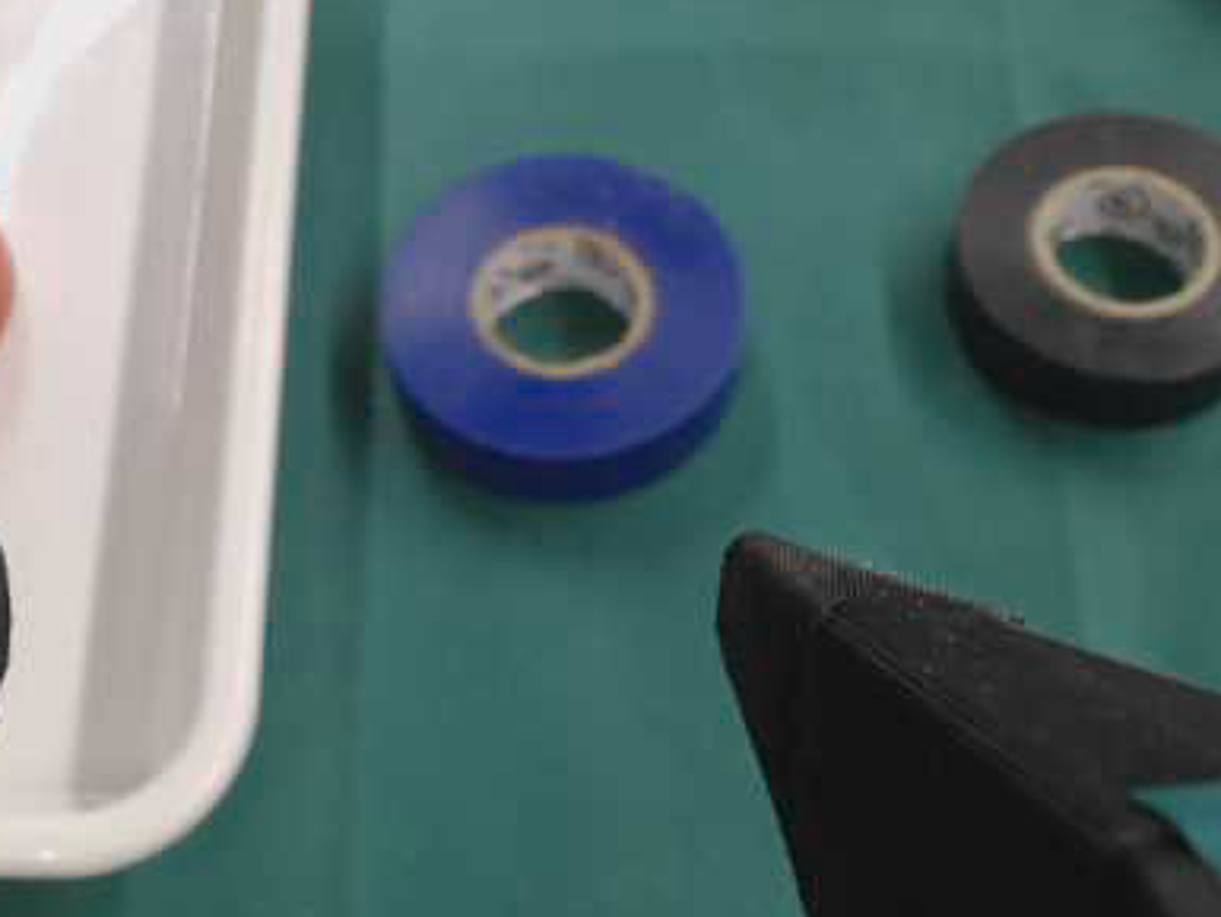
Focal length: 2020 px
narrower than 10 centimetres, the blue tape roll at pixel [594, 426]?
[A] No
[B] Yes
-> B
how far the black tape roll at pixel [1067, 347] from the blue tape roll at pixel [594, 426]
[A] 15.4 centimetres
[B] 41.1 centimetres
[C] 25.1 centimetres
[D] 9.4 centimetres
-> D
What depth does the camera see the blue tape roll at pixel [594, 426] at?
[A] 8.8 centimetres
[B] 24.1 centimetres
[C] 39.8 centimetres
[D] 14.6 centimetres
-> C
